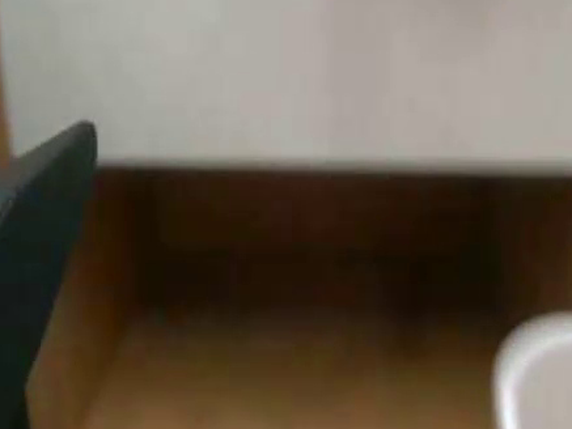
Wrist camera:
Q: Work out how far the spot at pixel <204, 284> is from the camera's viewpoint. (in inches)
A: That's 27.8 in.
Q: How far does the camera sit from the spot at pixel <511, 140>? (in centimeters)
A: The spot at pixel <511, 140> sits about 37.4 cm away.
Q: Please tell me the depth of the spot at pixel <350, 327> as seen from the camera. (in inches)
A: 25.9 in.
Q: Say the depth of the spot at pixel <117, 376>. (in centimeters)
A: Close to 60.2 cm.
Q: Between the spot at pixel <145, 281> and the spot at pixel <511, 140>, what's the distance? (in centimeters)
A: 44.2 cm or so.
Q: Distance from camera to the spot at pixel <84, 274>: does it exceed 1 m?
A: No
